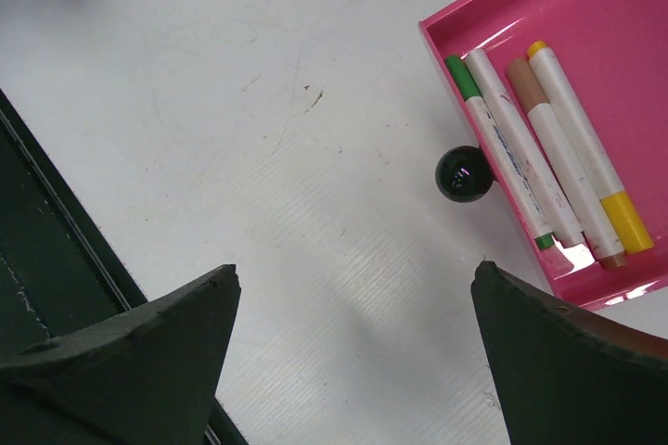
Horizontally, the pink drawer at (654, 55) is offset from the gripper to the right.
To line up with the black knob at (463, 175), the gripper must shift right.
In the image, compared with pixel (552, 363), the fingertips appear higher.
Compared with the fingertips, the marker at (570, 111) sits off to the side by 11 cm right.
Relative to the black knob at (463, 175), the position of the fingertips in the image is lower.
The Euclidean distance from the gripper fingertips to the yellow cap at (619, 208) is 14 cm.
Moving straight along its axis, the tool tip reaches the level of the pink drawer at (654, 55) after 12 cm.
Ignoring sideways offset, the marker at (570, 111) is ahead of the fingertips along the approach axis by 10 cm.
